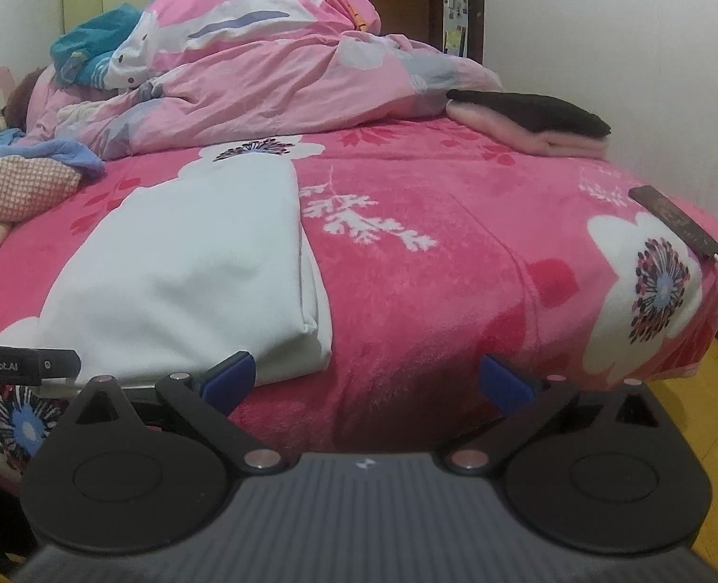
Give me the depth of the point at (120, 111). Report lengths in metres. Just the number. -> 0.674
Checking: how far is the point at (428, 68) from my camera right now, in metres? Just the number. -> 0.663
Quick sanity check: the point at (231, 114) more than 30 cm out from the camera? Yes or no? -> Yes.
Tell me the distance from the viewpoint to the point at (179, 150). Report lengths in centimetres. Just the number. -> 60.6
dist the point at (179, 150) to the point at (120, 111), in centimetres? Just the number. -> 32.4
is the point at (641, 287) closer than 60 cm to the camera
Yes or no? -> Yes.
